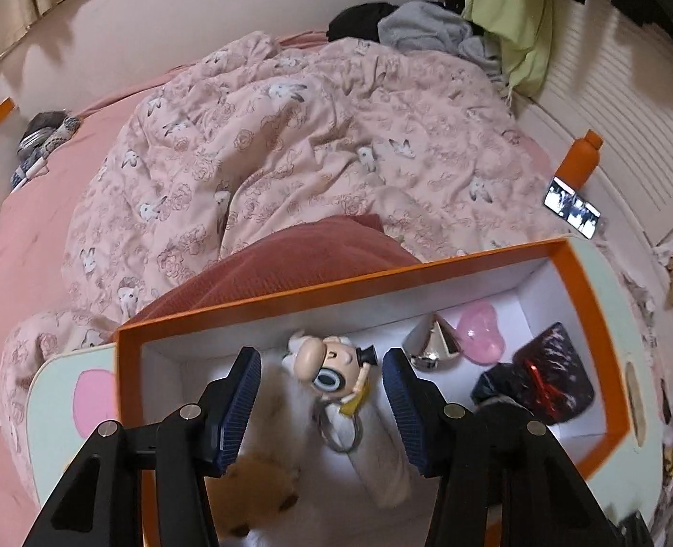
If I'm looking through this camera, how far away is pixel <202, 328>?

Approximately 4.6 inches.

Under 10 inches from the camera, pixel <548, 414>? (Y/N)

Y.

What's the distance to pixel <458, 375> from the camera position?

Approximately 6.3 inches.

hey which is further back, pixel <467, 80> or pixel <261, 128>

Pixel <467, 80>.

